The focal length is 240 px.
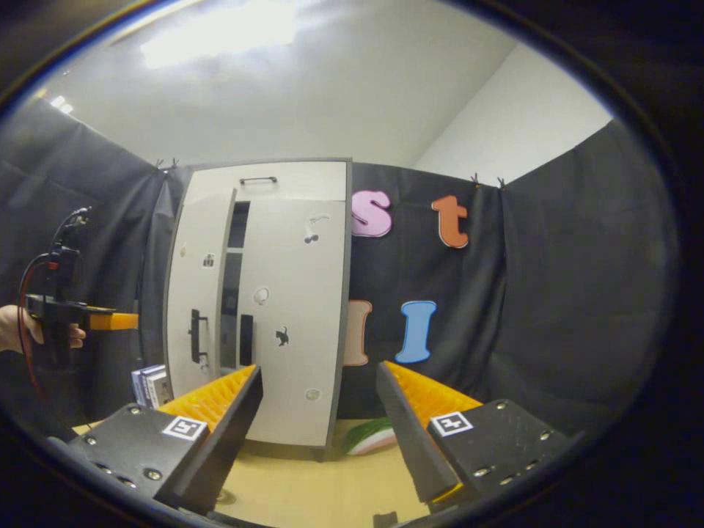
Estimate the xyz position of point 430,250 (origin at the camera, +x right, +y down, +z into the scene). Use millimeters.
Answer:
(346, -67, 986)

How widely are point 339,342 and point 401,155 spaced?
2770 mm

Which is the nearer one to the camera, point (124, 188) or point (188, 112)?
point (124, 188)

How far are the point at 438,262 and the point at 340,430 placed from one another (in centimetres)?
89.8

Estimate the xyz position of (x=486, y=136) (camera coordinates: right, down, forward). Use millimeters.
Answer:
(1112, -1121, 1374)

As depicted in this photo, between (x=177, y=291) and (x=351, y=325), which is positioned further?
(x=351, y=325)

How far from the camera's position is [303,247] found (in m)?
0.568

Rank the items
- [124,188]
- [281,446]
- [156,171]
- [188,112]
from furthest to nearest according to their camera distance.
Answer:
[188,112] → [156,171] → [124,188] → [281,446]

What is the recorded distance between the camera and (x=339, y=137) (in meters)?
2.223

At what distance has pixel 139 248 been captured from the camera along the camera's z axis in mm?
749

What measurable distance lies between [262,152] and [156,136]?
4.354ft

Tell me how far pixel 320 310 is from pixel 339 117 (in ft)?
7.394

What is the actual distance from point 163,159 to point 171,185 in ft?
0.756

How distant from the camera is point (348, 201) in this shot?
61.6 cm

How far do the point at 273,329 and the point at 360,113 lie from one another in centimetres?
233.2

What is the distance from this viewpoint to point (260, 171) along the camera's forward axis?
2.047ft

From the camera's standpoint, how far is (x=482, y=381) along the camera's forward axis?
88.1 centimetres

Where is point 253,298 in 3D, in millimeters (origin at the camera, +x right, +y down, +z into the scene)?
(-237, 96, 526)

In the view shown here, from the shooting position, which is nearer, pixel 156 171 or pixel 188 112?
pixel 156 171

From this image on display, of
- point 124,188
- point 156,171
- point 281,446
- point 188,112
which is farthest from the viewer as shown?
point 188,112

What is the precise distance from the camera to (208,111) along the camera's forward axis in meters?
1.485

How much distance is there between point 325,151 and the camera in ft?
8.001

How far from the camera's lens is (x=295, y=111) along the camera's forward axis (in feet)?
5.778
